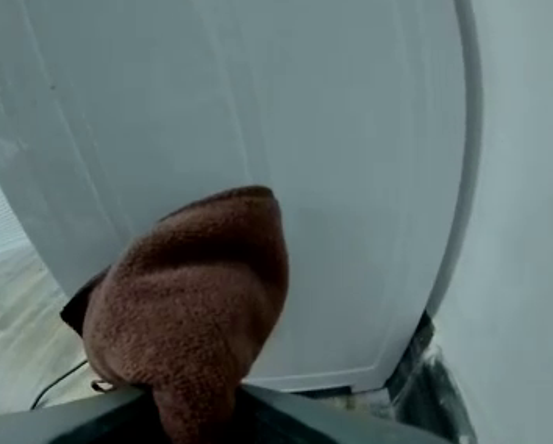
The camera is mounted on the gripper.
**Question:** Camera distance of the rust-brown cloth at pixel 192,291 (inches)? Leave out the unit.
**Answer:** 2.8

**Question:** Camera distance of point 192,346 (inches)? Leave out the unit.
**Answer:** 2.4

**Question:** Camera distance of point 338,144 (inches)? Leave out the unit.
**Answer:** 4.6

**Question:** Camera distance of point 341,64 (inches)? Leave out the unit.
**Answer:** 4.0

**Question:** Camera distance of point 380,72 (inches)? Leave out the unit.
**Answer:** 4.1

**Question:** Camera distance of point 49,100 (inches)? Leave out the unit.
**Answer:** 3.1

